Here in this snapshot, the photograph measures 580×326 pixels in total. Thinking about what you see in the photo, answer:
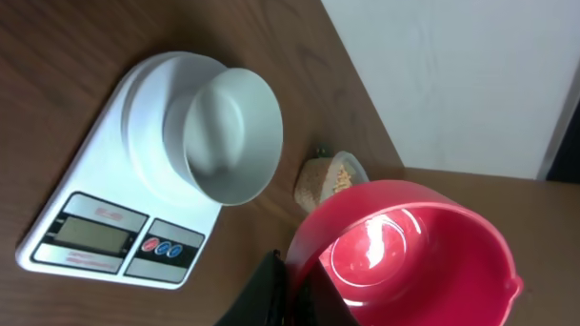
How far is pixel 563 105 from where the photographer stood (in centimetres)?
54.2

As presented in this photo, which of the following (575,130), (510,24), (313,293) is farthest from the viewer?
(575,130)

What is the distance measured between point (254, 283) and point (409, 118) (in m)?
0.752

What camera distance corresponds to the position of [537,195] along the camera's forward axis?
790 millimetres

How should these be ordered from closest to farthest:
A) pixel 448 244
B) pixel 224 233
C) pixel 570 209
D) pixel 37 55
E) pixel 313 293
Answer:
1. pixel 313 293
2. pixel 448 244
3. pixel 37 55
4. pixel 224 233
5. pixel 570 209

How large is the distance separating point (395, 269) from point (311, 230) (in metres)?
0.050

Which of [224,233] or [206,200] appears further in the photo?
[224,233]

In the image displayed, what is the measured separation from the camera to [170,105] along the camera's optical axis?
25.8 centimetres

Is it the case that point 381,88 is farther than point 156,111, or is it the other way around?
point 381,88

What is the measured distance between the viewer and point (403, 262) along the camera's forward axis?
11.6 centimetres

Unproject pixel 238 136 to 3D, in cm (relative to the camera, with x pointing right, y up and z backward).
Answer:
(-5.4, 2.8, -32.8)

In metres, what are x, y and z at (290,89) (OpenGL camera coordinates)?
(0.001, 0.111, -0.465)

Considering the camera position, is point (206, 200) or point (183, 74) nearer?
point (183, 74)

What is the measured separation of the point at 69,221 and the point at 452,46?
563mm

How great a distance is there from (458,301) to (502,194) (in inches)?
35.17

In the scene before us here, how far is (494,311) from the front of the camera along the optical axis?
3.97 inches

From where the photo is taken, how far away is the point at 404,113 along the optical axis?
0.734 metres

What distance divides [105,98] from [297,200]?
32.2 centimetres

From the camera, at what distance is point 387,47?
1.819 feet

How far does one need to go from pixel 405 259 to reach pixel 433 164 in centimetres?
90.5

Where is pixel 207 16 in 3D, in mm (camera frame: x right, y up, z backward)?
(-88, 156, -328)

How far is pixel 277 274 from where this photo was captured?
0.080 metres

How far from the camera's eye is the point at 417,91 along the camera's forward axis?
0.642 metres
